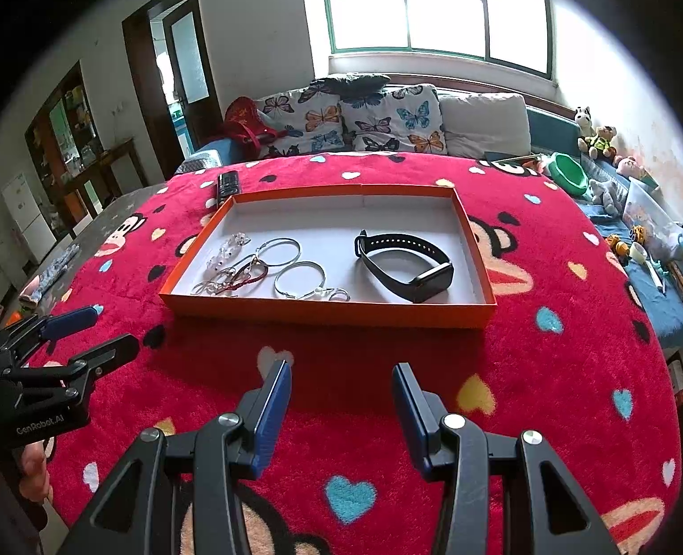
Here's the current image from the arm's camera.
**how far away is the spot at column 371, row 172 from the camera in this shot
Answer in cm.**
43.0 cm.

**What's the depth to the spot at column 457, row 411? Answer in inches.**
6.1 in.

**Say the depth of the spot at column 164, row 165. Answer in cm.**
213.7 cm.

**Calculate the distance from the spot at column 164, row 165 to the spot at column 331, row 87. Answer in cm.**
183.8 cm.

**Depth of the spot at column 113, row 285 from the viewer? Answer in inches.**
11.9 in.

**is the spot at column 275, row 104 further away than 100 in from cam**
No.

